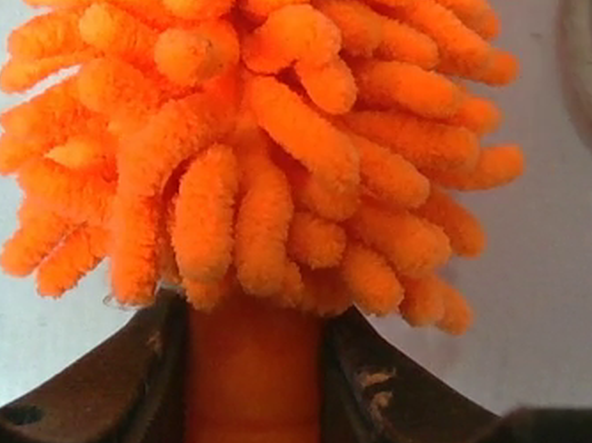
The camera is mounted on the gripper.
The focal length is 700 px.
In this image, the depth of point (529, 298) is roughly 18.6 cm.
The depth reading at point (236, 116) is 11.0 cm.
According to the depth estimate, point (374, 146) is 11.2 cm from the camera.
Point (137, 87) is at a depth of 10.5 cm.
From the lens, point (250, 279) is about 10.3 cm away.
